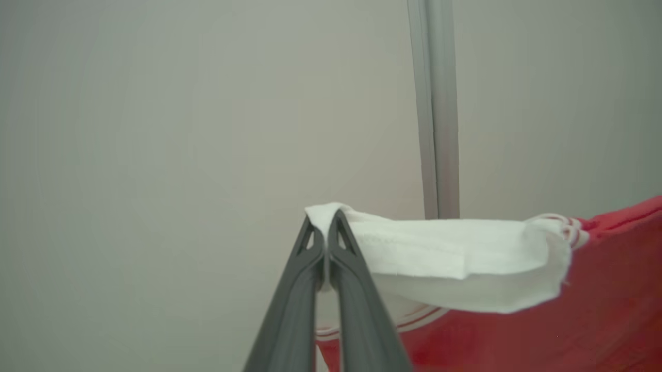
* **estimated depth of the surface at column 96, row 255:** 303 millimetres
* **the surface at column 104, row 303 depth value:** 323 millimetres
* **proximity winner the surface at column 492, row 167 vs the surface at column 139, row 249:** the surface at column 139, row 249
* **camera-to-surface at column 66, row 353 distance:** 324 millimetres
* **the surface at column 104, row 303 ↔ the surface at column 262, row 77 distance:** 361 millimetres
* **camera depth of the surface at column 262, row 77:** 292 millimetres
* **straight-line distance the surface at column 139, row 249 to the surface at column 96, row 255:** 52 millimetres
